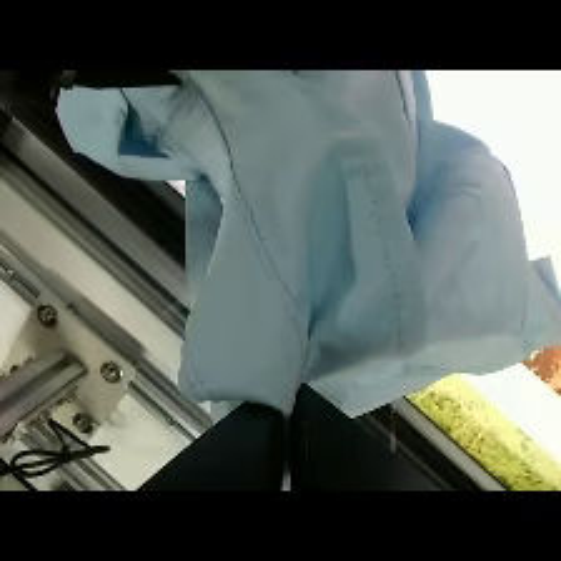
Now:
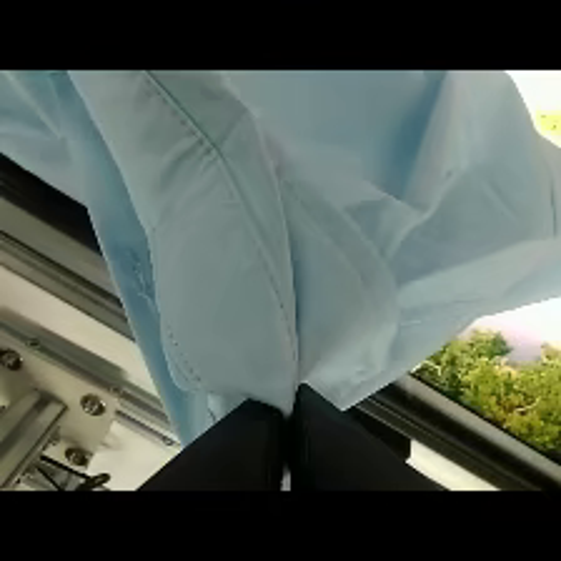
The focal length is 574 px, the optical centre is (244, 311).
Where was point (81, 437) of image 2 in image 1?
[92, 403]
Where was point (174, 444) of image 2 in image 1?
[175, 424]
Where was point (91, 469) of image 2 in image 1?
[93, 440]
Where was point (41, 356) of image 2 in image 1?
[75, 318]
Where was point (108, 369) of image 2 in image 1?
[130, 344]
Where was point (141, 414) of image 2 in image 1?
[152, 390]
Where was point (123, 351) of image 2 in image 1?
[149, 329]
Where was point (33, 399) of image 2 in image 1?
[58, 358]
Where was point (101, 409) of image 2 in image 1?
[118, 377]
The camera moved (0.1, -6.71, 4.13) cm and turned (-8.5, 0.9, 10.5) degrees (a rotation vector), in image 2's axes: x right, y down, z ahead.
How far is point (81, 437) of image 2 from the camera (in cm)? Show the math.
Same point in image 1: (92, 403)
Lens distortion: small
Without the rotation = (92, 403) rotated by (8.5, -0.9, -10.5) degrees = (96, 344)
Disparity in y = 344 - 437 = -93 px
Pixels from centre = 344 - 311 = 33 px
Depth = (focal length * move down - pixels from centre * move ahead) / disparity = (574 * (-6.71) - 33 * 4.13) / (-93) = (-3851.54 - 136.29) / (-93) = -3987.83 / (-93) = 42.9 cm
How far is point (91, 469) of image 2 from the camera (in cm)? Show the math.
Same point in image 1: (93, 440)
Lens distortion: small
Without the rotation = (93, 440) rotated by (8.5, -0.9, -10.5) degrees = (105, 379)
Disparity in y = 379 - 469 = -90 px
Pixels from centre = 379 - 311 = 68 px
Depth = (focal length * move down - pixels from centre * move ahead) / disparity = (574 * (-6.71) - 68 * 4.13) / (-90) = (-3851.54 - 280.84) / (-90) = -4132.38 / (-90) = 45.9 cm
